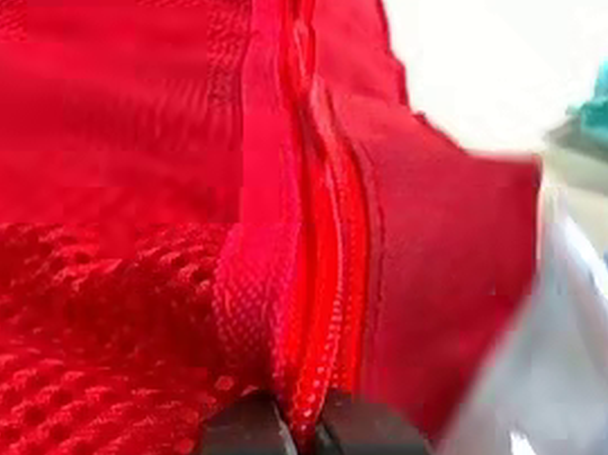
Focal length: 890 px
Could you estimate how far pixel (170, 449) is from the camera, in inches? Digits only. 4.1
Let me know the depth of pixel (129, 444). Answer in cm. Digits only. 10.4
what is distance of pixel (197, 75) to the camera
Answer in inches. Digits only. 7.8
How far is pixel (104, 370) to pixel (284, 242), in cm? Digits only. 2.9
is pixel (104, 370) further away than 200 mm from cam no
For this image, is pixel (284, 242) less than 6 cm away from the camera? no
